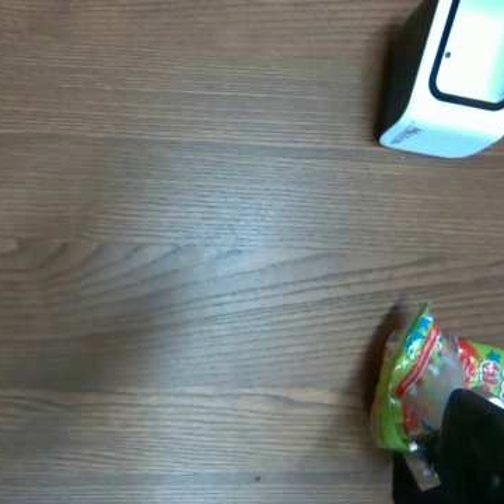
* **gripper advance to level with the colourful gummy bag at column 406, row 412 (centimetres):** 19.1
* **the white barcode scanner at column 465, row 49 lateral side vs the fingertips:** right
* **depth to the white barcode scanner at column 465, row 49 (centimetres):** 33.9
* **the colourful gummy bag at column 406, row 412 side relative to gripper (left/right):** right
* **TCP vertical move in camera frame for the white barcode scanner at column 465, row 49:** up
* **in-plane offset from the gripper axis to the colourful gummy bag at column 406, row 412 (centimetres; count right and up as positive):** (16.4, -19.3)
